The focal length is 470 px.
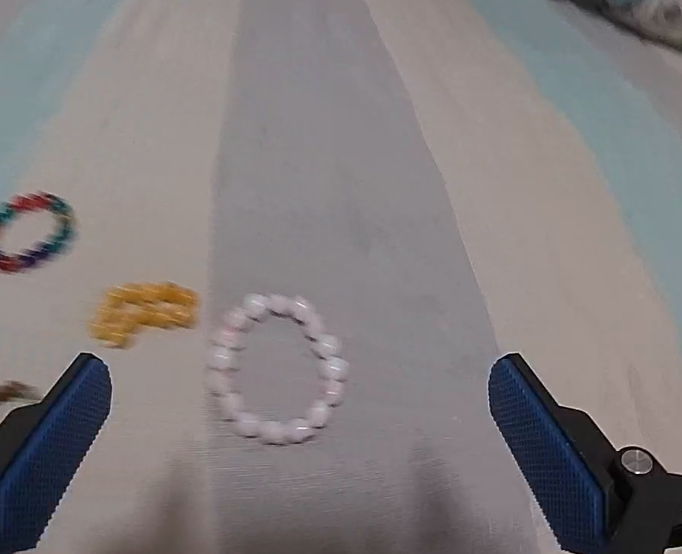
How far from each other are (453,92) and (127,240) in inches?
11.24

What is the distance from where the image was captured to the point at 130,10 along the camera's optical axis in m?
0.423

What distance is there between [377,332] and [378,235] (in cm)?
6.2

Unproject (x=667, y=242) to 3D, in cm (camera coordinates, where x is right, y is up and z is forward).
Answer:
(24.9, 1.9, 29.5)

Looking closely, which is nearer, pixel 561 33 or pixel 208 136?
pixel 208 136

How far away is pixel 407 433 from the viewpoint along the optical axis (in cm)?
21.4

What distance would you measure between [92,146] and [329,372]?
230 mm

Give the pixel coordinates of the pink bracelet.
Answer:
(278, 371)

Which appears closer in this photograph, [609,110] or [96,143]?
[96,143]

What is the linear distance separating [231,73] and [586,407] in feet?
1.171

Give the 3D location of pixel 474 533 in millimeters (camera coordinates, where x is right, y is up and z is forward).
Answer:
(63, -120, 190)

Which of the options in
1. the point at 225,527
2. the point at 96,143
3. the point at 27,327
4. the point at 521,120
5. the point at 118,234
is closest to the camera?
the point at 225,527

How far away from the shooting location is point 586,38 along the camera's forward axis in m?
0.498

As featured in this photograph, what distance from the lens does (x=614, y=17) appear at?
0.552 metres

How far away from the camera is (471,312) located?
0.826ft

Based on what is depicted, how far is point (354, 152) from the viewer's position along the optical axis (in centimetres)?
31.3

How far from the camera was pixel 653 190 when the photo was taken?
327 millimetres

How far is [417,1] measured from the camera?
48.8 cm
